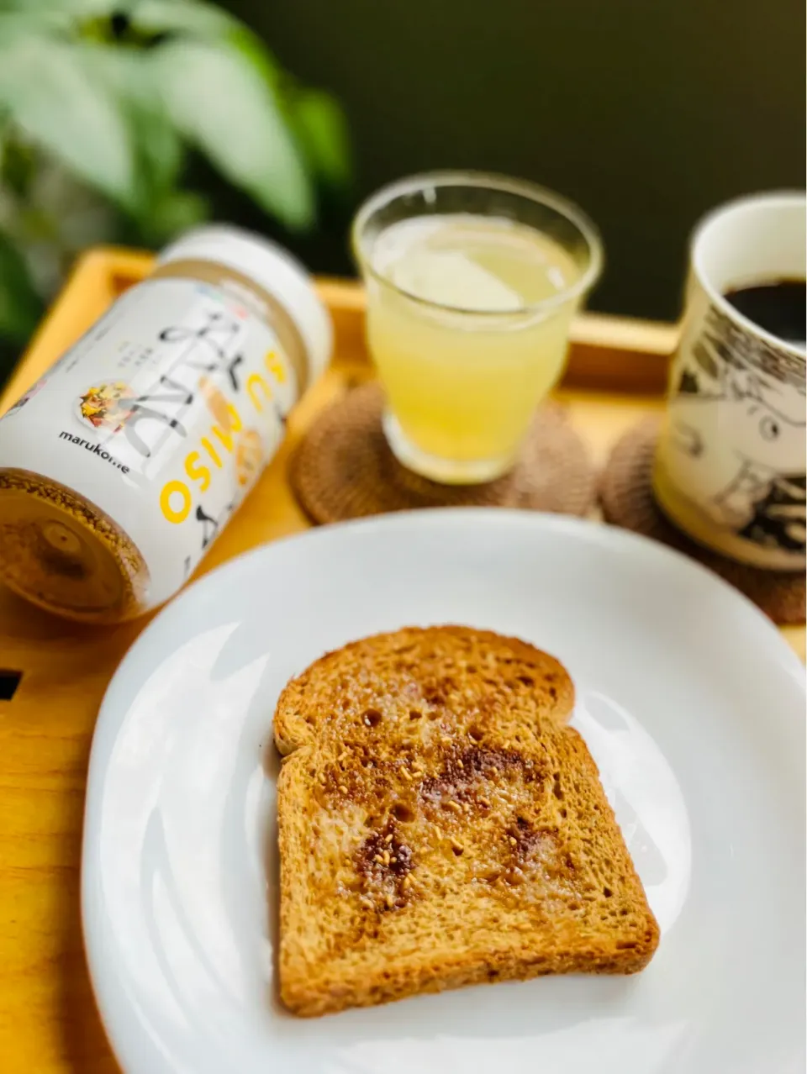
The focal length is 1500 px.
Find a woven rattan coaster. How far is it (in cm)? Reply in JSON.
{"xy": [386, 485], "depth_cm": 51.3}
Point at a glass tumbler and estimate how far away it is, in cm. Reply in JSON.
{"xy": [468, 313], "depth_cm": 46.1}
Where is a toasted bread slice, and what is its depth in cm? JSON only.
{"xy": [442, 826], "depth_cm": 41.4}
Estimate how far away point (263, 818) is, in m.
0.417
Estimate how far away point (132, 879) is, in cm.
39.6
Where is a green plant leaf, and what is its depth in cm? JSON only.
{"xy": [234, 123], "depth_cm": 55.7}
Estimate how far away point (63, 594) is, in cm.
44.9
